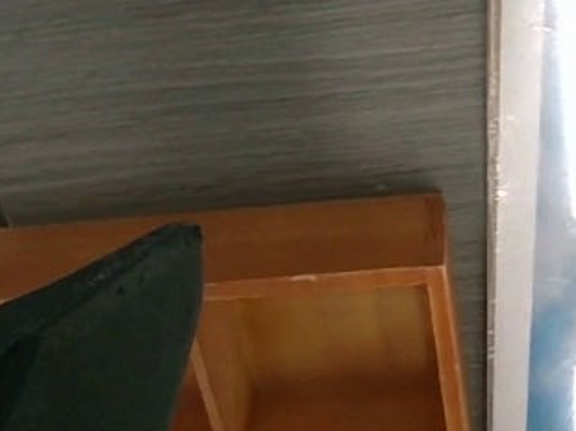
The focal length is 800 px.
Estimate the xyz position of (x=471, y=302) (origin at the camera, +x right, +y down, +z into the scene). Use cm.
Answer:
(7.4, 3.5, 32.0)

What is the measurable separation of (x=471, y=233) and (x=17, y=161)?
171 millimetres

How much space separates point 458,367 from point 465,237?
52mm

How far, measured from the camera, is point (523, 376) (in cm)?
33.4

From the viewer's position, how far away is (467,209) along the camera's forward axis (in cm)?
29.8

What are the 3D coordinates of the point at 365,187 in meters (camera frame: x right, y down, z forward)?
(0.030, -0.010, 0.300)

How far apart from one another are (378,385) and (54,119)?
16.3 cm

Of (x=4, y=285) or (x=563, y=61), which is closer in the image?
(x=563, y=61)

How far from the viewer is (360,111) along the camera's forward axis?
28.5 cm

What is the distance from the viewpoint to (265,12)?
10.70 inches

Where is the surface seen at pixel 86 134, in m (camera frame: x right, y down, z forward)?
(-0.071, -0.030, 0.308)

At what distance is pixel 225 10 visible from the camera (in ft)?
0.899

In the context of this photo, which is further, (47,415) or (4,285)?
(4,285)

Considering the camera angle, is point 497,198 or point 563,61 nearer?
point 563,61

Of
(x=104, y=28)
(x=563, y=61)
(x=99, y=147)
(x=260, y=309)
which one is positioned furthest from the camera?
(x=260, y=309)

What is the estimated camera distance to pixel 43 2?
0.284 metres

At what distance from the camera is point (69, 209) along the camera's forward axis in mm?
326

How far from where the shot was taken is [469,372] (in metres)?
0.338

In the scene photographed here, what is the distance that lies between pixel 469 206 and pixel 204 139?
10.1cm

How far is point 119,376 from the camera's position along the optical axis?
12.0 cm

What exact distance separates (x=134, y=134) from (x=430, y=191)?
11.0cm

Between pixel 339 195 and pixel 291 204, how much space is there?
0.73 inches

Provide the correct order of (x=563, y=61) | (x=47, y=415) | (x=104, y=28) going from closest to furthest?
1. (x=47, y=415)
2. (x=563, y=61)
3. (x=104, y=28)
